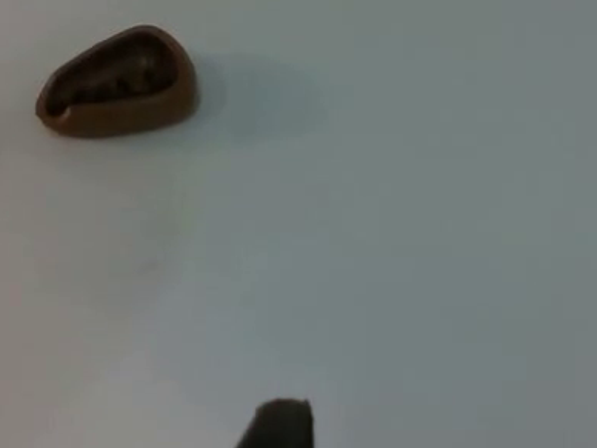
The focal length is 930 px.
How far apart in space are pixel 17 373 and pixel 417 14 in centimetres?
33.2

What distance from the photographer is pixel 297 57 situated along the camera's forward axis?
59.5cm

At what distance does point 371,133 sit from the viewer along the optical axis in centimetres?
54.5

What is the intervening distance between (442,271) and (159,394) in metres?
0.152

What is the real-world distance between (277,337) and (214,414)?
49 millimetres

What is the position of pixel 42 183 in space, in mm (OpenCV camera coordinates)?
(-146, -23, 546)

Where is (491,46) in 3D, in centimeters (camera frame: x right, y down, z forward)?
(12.1, -11.1, 58.2)

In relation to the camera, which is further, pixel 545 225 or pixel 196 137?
pixel 196 137

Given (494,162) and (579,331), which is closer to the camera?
(579,331)

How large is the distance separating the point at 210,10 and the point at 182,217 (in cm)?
18.3

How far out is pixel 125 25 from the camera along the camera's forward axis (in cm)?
63.3

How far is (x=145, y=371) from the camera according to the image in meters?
0.458

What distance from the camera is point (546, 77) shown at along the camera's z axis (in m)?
0.559

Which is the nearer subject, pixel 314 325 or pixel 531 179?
pixel 314 325

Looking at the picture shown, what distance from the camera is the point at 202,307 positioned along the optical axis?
0.479m

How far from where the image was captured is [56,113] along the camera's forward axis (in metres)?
0.560

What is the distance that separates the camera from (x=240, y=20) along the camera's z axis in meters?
0.624

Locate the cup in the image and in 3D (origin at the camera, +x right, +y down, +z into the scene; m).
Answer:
(117, 85), at (-0.108, -0.083, 0.571)
